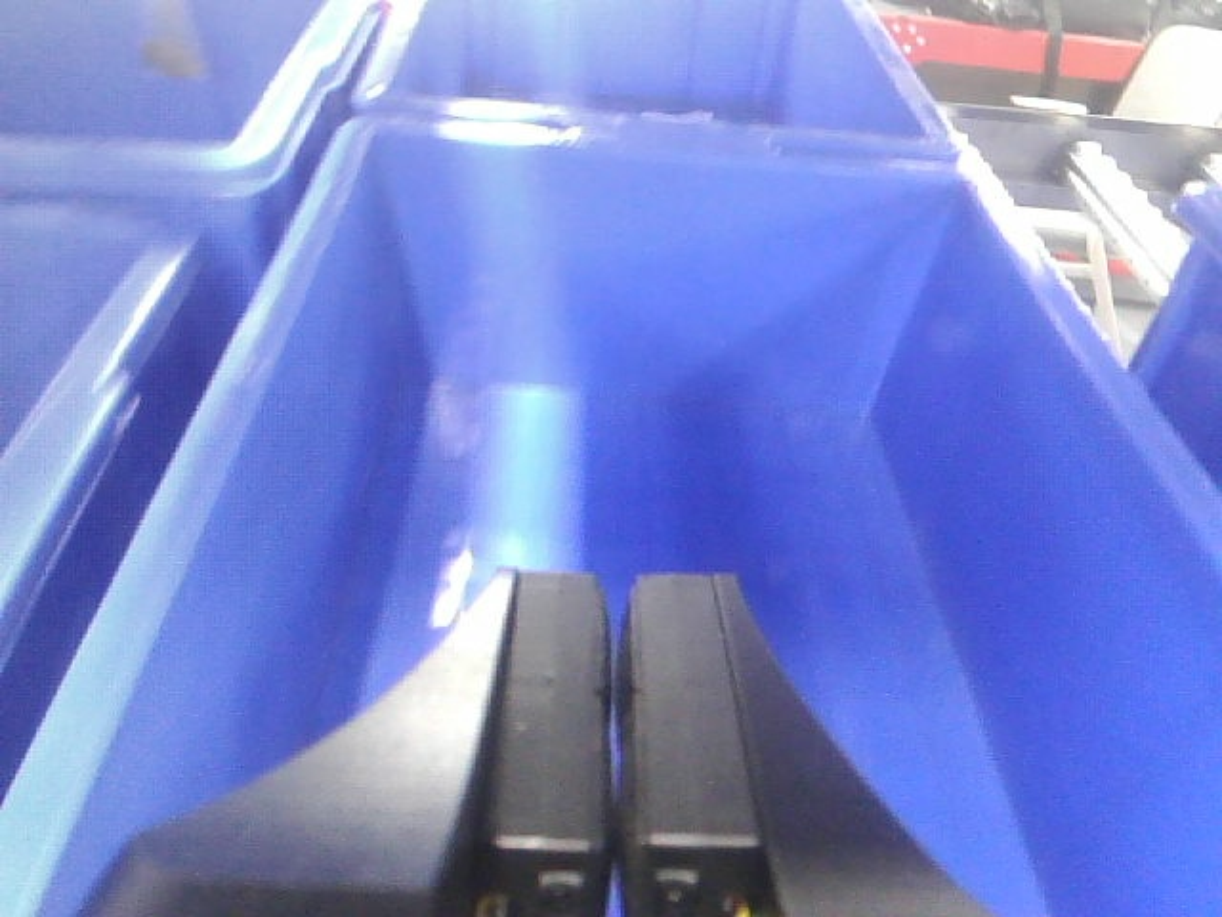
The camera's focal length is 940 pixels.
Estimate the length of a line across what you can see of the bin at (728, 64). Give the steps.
Physical size ≈ 34.2 cm
Edge pixels: (383, 36), (918, 80)
Apparent size = √((918 - 383)² + (80 - 36)²) = 537 px
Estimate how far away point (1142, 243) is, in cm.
83.6
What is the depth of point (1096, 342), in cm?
39.9
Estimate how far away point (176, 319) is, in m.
0.382
